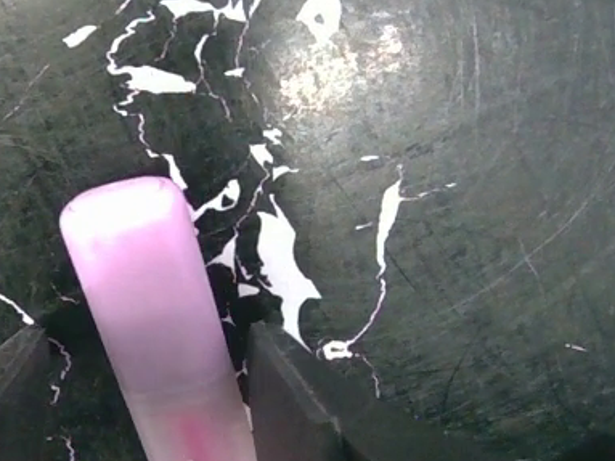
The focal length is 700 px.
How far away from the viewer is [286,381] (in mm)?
106

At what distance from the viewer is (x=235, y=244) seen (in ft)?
0.48

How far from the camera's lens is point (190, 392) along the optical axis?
13.7 cm

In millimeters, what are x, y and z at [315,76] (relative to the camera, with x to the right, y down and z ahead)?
(1, -30, 138)

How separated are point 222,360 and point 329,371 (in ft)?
0.11

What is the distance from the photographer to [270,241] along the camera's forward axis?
0.485 feet

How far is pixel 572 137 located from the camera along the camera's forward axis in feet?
0.51

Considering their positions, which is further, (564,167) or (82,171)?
(564,167)

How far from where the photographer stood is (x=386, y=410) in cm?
9.6

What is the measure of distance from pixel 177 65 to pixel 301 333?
64 mm

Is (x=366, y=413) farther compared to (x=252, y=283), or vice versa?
(x=252, y=283)

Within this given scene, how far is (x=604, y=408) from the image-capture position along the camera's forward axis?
18.2 centimetres

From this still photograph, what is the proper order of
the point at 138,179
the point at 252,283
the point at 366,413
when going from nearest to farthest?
1. the point at 366,413
2. the point at 138,179
3. the point at 252,283

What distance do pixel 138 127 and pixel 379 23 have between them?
0.05 metres

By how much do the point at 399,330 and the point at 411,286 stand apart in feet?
0.04

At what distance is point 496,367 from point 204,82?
95 mm

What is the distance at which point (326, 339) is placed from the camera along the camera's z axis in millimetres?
159

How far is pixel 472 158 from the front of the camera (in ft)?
0.50

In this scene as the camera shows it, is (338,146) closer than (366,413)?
No

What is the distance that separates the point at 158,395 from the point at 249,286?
3.1cm

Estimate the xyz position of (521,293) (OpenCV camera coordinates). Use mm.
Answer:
(46, 14, 166)

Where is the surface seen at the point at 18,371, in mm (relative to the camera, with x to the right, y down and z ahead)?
(-46, 23, 105)

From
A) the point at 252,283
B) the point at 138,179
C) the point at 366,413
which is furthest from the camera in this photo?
the point at 252,283
